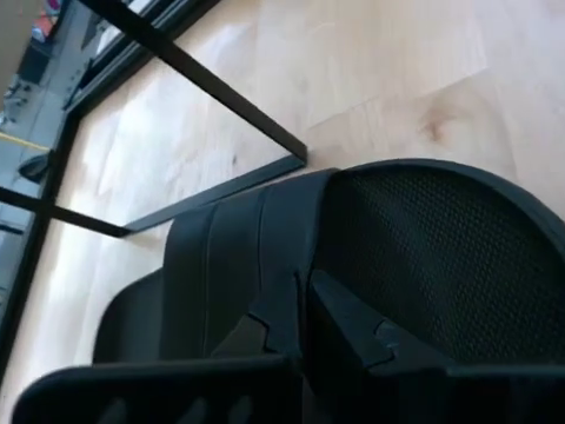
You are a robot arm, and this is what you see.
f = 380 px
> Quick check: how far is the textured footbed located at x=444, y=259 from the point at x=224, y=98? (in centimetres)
11.4 cm
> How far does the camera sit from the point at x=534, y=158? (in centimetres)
12.9 cm
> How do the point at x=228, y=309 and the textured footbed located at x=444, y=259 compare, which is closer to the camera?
The textured footbed located at x=444, y=259
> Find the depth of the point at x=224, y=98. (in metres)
0.172 m
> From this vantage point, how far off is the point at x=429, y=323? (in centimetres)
11.5 cm
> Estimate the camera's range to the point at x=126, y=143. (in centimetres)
37.6 cm
